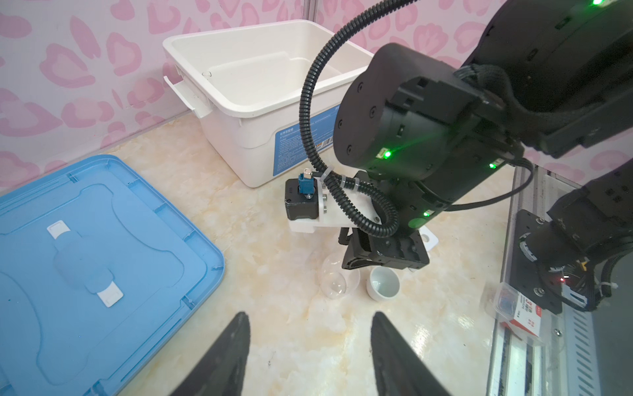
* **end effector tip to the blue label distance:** 34 cm
